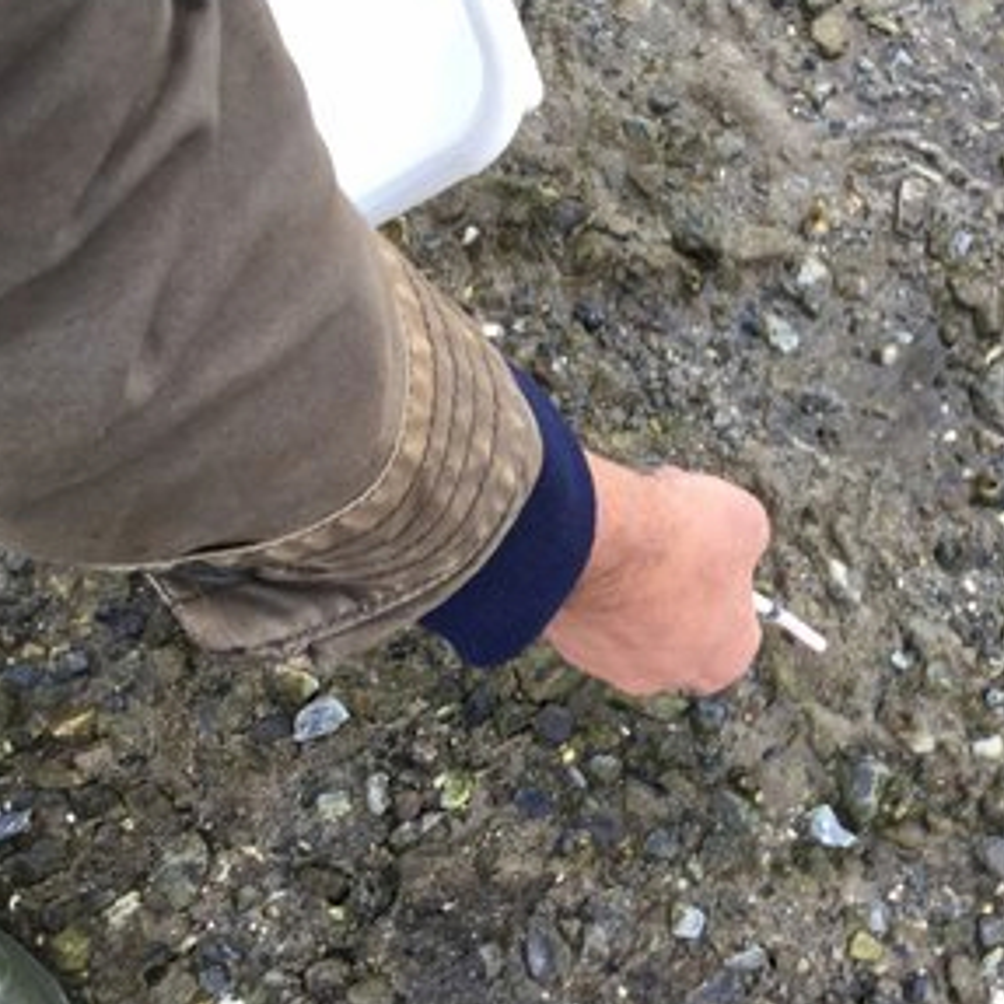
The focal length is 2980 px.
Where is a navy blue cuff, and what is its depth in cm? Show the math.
Location: (526, 554)
Edge pixels: (481, 666), (571, 432)
Size in pixels = √((571 − 481)² + (666 − 432)²) = 251 px
Actual size ≈ 9.0 cm
Depth = focal length × actual size / size in pixels = 2980 × 9.0 / 251 = 106.9 cm
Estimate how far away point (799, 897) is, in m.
1.190
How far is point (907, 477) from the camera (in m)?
1.253
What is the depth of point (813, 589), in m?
1.239
